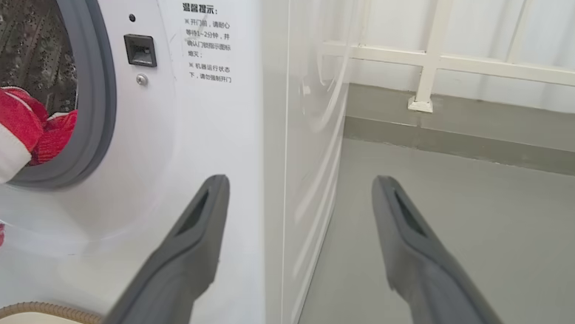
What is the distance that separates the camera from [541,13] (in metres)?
1.05

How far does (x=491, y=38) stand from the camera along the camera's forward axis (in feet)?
3.67

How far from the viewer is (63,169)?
354 millimetres

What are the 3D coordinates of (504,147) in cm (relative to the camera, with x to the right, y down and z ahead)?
(61.7, -4.1, 101.9)

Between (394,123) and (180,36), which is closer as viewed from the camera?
(180,36)

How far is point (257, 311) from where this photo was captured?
35.1cm

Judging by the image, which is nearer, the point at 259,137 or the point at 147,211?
the point at 259,137

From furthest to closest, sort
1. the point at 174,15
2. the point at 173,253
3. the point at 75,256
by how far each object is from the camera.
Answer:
the point at 75,256
the point at 174,15
the point at 173,253

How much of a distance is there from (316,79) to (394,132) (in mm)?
781

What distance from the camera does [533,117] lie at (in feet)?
3.76

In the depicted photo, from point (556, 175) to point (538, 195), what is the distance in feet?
0.47

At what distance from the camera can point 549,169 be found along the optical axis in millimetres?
1004

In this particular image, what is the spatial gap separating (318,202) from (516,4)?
3.194 ft

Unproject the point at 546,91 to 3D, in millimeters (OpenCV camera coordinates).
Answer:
(855, -233, 1169)

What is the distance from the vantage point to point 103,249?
0.38 meters

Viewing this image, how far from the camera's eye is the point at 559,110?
1.18 metres

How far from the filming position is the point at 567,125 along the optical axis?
1.10 metres

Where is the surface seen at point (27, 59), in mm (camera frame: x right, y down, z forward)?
(-452, -178, 618)

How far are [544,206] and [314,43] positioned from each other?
0.85 meters

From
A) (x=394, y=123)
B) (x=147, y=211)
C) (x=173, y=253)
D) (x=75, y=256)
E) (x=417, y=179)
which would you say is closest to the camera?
(x=173, y=253)

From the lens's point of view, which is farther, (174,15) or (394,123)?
(394,123)

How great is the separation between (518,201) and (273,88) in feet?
2.93

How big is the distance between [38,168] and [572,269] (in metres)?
0.93
